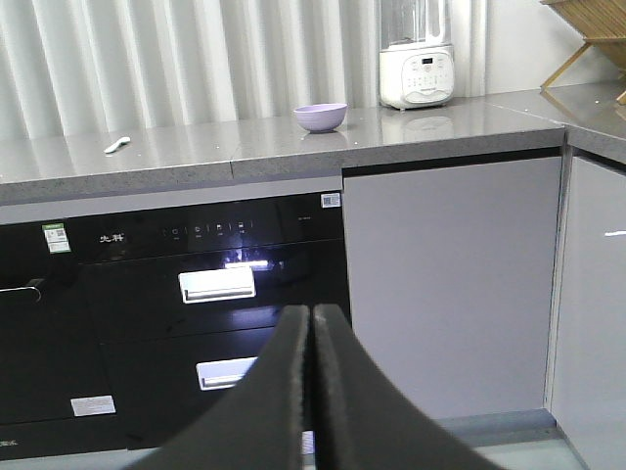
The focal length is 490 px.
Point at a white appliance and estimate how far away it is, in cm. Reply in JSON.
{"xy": [416, 64], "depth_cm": 135.9}
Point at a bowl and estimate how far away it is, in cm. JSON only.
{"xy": [316, 117], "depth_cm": 116.9}
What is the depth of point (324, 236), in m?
1.079
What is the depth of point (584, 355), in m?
1.035
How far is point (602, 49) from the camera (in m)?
1.464
